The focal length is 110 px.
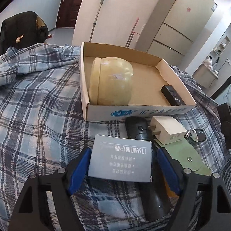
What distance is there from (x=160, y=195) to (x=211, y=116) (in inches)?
13.01

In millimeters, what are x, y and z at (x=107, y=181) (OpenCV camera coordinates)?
(-10, 75, 108)

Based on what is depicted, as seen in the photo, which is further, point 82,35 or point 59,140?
point 82,35

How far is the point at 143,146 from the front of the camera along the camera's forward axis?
111 millimetres

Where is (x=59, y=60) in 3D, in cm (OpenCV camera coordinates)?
(-13.0, -12.5, 20.4)

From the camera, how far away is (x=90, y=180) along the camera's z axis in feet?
0.336

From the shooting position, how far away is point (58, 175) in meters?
0.066

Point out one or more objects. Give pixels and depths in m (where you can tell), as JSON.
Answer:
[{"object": "grey card box", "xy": [121, 160], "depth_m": 0.102}, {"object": "slim black carton", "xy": [173, 95], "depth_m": 0.225}, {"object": "open cardboard box", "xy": [174, 75], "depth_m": 0.254}, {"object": "plaid cloth", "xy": [26, 115]}, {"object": "pale round jar", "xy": [112, 80], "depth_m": 0.111}]

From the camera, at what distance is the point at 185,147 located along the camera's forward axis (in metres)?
0.141

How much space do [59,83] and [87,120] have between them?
99 mm

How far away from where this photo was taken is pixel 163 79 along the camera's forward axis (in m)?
0.286

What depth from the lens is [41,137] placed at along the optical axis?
105mm

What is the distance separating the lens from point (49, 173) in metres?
0.091

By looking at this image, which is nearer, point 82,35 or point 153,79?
point 153,79

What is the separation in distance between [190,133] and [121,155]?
148 millimetres

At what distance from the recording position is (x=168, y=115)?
20.6 centimetres

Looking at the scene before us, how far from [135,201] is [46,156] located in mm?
114
